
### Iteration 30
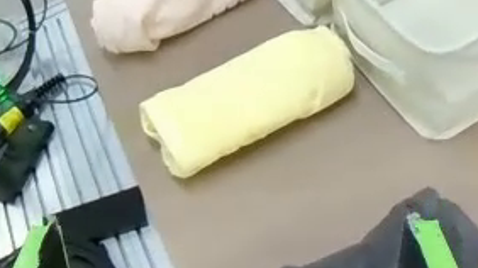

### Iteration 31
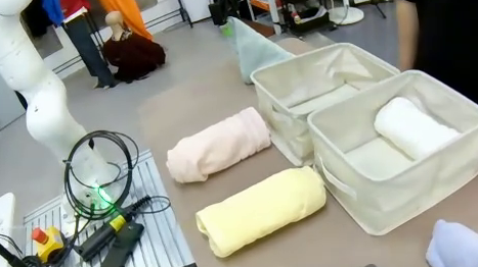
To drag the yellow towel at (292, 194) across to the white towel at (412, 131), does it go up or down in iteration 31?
Up.
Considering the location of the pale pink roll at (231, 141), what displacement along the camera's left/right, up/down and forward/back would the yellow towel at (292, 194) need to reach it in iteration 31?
Left 4.6 inches, then up 4.4 inches, then forward 5.6 inches.
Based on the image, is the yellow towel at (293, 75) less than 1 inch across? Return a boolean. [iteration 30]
False
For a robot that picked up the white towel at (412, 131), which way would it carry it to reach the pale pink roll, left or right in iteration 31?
Left.
